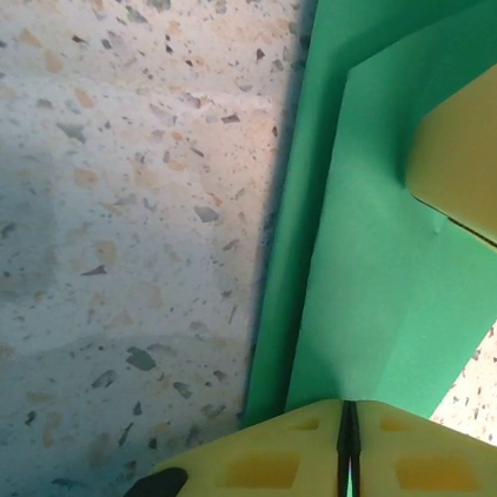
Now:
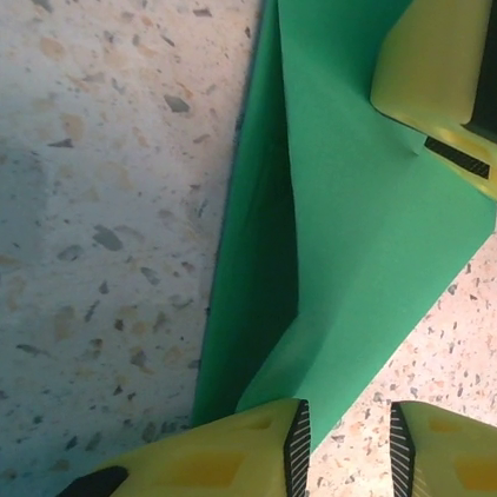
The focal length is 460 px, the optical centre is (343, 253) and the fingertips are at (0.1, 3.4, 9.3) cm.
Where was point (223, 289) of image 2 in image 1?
[254, 391]
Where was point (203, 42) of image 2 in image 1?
[231, 149]
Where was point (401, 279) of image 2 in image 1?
[426, 354]
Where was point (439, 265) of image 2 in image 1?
[465, 336]
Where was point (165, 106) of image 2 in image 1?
[195, 218]
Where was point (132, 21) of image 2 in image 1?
[163, 139]
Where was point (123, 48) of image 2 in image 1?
[154, 167]
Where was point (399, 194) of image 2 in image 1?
[424, 271]
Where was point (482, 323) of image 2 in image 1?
out of view
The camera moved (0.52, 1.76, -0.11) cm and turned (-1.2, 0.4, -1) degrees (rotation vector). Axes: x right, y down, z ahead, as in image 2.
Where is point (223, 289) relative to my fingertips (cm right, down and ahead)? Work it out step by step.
In image 1: (254, 391)
Lens distortion: small
With the camera's turn undone = (254, 391) rotated by (1.2, -0.4, 1) degrees = (249, 379)
Shift in y = 379 - 289 = 90 px
Pixels from centre = 379 - 253 = 126 px
Depth = (focal length * move down - pixels from centre * move ahead) / shift = (460 * 1.76 - 126 * (-0.11)) / 90 = (809.6 - (-13.86)) / 90 = 823.46 / 90 = 9.1 cm
Right of the camera = (x - centre x) * depth / focal length = (223 - 343) * 9.1 / 460 = -2.4 cm
Down from the camera = (y - centre y) * depth / focal length = (289 - 253) * 9.1 / 460 = 0.7 cm
Offset = (right, down, depth) - fingertips = (-2.4, 0.7, 9.1) - (0.1, 3.4, 9.3) = (-2.5, -2.7, -0.2) cm
Between the fingers? no
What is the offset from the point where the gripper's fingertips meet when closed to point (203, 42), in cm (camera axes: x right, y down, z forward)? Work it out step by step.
In image 1: (231, 149)
Lens distortion: small
With the camera's turn undone = (231, 149) rotated by (1.2, -0.4, 1) degrees = (229, 137)
Shift in y = 137 - 42 = 95 px
Pixels from centre = 137 - 253 = -116 px
Depth = (focal length * move down - pixels from centre * move ahead) / shift = (460 * 1.76 - (-116) * (-0.11)) / 95 = (809.6 - 12.76) / 95 = 796.84 / 95 = 8.4 cm
Right of the camera = (x - centre x) * depth / focal length = (203 - 343) * 8.4 / 460 = -2.6 cm
Down from the camera = (y - centre y) * depth / focal length = (42 - 253) * 8.4 / 460 = -3.9 cm
Offset = (right, down, depth) - fingertips = (-2.6, -3.9, 8.4) - (0.1, 3.4, 9.3) = (-2.7, -7.3, -0.9) cm
Between the fingers? no
